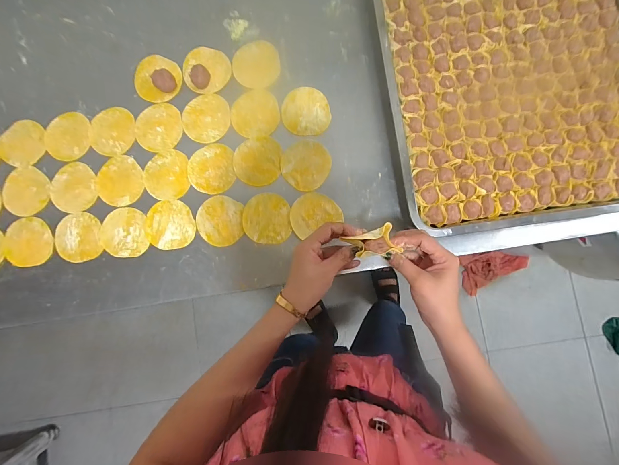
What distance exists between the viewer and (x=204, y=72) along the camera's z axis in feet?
1.631

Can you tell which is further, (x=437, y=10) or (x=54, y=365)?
(x=54, y=365)

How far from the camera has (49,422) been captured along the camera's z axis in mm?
1208

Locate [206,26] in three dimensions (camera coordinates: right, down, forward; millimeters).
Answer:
(-180, -360, 516)

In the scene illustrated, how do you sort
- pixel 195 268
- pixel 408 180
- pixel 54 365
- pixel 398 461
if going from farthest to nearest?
pixel 54 365
pixel 195 268
pixel 408 180
pixel 398 461

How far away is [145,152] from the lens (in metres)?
0.498

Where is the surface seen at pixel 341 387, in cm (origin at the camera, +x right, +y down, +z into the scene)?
(3.8, 18.1, 34.5)

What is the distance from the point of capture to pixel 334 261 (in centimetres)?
36.5

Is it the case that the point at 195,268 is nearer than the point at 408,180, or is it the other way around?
the point at 408,180

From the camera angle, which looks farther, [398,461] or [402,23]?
[402,23]

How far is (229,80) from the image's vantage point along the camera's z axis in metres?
0.503

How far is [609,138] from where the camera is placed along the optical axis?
444mm

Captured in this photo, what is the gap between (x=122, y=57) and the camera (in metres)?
0.520

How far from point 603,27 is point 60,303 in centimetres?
96.5

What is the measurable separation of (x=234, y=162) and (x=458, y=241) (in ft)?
1.263

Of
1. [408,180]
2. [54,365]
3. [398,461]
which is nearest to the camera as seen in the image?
[398,461]

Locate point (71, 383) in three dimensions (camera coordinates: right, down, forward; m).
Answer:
(-1.020, 0.648, 1.262)

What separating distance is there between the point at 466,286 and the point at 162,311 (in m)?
1.281

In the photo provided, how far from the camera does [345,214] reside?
48.0 cm

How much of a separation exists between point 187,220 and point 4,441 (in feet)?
4.968

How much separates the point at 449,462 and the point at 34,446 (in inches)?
62.03

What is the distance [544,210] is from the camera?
0.442m

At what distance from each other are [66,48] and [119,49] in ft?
0.302
